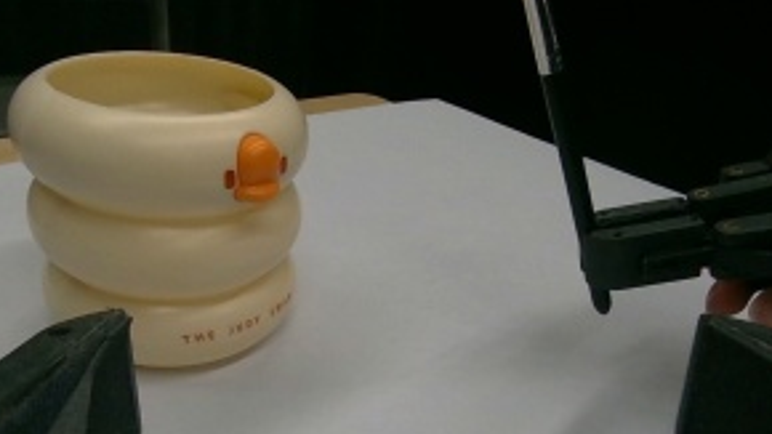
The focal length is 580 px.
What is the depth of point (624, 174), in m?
0.500
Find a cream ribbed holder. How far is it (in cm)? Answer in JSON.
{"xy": [161, 137], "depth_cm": 17.5}
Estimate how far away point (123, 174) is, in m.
0.176
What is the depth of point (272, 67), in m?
2.288
